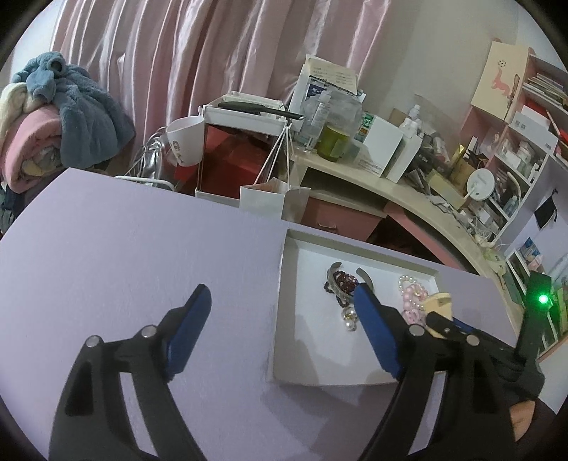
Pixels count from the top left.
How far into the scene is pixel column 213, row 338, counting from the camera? 18.0 cm
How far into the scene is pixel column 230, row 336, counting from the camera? 18.7 cm
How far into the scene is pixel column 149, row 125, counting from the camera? 73.3 cm
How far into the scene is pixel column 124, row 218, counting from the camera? 23.9 cm
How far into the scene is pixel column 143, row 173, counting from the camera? 58.1 cm
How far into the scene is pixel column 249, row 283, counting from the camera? 23.8 cm
